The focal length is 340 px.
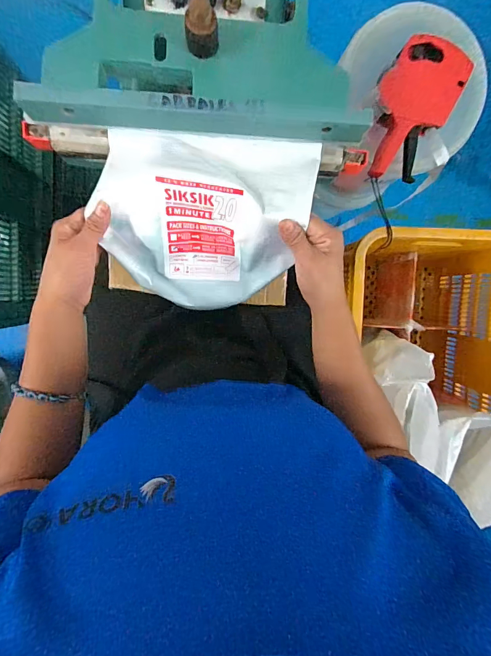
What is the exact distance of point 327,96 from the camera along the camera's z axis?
376 millimetres

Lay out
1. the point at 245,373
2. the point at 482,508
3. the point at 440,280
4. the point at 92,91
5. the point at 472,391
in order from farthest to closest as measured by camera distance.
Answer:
1. the point at 440,280
2. the point at 472,391
3. the point at 482,508
4. the point at 245,373
5. the point at 92,91

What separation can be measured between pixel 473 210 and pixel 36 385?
59.18 inches

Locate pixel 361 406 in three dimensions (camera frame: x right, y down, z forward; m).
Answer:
(0.134, 0.091, 0.400)

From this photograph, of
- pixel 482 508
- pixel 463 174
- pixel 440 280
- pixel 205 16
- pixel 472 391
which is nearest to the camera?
pixel 205 16

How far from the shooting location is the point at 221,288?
1.506 feet

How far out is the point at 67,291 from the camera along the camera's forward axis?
1.200 feet

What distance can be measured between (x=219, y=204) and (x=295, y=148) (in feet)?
0.368

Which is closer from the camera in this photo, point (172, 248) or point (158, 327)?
point (172, 248)

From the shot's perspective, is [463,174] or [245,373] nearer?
[245,373]

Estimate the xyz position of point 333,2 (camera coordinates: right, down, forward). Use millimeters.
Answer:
(266, -983, 1041)

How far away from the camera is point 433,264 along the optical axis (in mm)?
871

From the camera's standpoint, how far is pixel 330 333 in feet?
1.296

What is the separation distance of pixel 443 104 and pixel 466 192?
3.022 feet

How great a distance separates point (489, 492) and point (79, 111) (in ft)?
2.799

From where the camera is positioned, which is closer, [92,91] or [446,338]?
[92,91]

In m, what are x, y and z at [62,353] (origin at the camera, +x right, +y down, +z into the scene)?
(-0.198, 0.027, 0.373)

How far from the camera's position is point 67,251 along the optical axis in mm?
356

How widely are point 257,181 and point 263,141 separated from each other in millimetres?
64

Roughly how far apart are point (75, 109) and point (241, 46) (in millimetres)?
184

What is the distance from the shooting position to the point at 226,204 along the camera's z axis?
37.6 cm

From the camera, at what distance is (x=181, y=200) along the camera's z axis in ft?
1.257

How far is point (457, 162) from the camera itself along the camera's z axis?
132.0 cm
